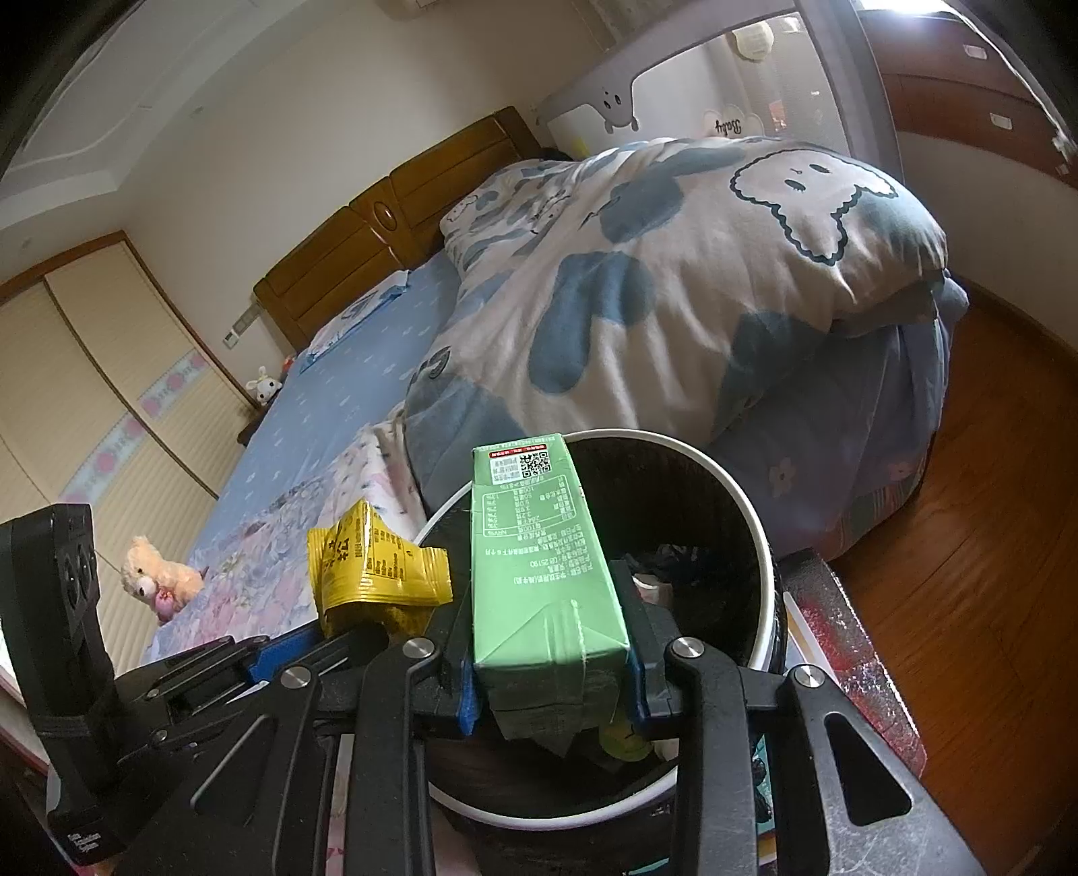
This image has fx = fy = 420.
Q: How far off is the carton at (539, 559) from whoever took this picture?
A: approximately 100 millimeters
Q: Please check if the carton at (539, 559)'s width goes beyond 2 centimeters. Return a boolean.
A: true
